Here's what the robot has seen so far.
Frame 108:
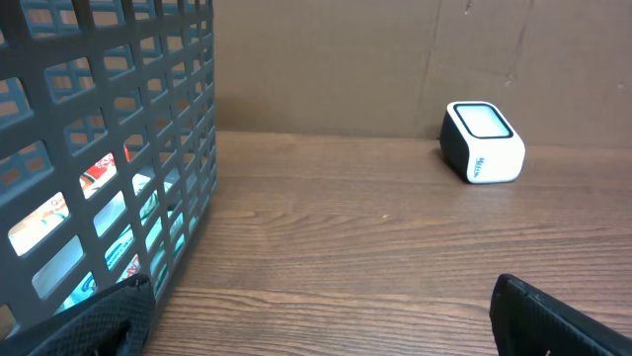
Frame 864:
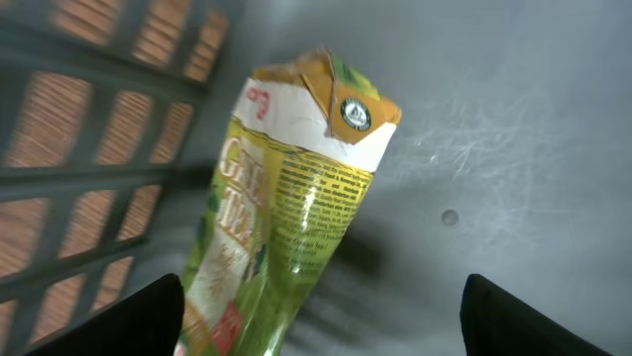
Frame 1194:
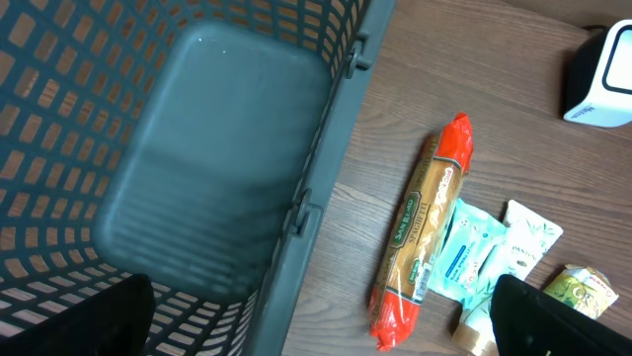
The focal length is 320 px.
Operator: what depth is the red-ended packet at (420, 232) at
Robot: 402 mm
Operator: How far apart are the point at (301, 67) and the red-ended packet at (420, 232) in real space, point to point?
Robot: 278 mm
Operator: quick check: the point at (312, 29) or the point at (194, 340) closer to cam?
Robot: The point at (194, 340)
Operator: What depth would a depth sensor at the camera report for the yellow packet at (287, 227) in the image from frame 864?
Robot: 92 mm
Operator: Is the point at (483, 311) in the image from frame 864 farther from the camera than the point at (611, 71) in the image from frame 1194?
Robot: No
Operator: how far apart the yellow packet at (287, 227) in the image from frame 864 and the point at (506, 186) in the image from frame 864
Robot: 97 mm
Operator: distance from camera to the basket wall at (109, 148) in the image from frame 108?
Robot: 157 mm
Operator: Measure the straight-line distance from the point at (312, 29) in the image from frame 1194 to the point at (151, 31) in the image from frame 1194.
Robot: 201 mm
